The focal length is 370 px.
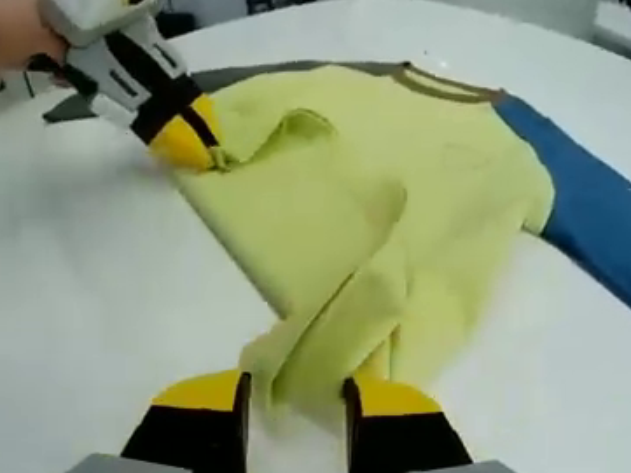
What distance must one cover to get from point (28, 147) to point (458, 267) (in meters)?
0.445

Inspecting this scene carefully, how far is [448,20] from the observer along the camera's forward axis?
2.229 feet

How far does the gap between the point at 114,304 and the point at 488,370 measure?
0.611 feet

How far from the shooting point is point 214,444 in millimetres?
69

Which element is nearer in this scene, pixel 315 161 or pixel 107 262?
pixel 107 262

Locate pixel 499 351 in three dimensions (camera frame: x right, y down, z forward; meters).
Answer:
(0.085, 0.054, 0.151)

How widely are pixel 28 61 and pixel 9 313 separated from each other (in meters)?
0.185

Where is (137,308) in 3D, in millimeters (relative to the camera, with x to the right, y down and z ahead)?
(-91, 39, 174)

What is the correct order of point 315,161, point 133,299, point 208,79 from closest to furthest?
point 133,299 < point 315,161 < point 208,79

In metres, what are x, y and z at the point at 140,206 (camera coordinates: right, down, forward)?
(-0.120, -0.019, 0.235)

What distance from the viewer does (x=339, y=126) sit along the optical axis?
29.1 centimetres

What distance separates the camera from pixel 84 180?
26.4cm

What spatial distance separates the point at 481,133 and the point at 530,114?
0.280ft

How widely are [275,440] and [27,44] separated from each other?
283 millimetres

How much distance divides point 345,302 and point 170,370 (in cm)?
8.3

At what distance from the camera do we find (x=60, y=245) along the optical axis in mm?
208

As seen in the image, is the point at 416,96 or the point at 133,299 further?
the point at 416,96

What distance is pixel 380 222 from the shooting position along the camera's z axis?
210 millimetres

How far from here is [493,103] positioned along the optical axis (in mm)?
326

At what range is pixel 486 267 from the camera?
17.0 cm

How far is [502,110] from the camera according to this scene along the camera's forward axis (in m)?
0.315

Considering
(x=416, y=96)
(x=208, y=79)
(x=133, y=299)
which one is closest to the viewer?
(x=133, y=299)
